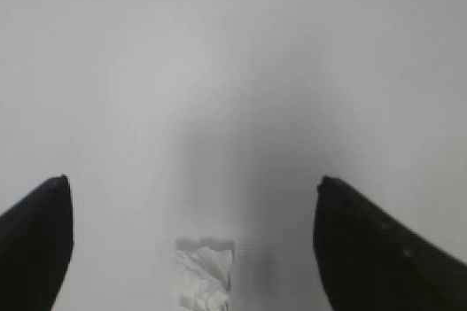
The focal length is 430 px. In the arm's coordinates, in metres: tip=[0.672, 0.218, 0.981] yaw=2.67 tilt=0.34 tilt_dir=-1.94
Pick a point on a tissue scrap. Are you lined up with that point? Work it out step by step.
Tissue scrap: at (202, 271)
Going straight down, the gripper lands at: (200, 132)
Offset right in the picture ≈ 0.003 m
Offset up in the picture ≈ -0.105 m
Picture right, in the arm's axes = (cos(yaw), sin(yaw)) = (cos(2.67), sin(2.67)) = (-0.891, 0.454)
Picture up, in the arm's axes = (-sin(yaw), cos(yaw)) = (-0.454, -0.891)
Move = offset right × picture right + offset up × picture up = 0.003 × (-0.891, 0.454) + (-0.105) × (-0.454, -0.891) = (0.045, 0.095) m
Goal = tip + move = (0.672, 0.218) + (0.045, 0.095) = (0.717, 0.313) m
Distance to move = √(0.045² + 0.095²) = 0.105 m
Lined up (within 0.02 m)? 0.105 ≥ 0.02, so no
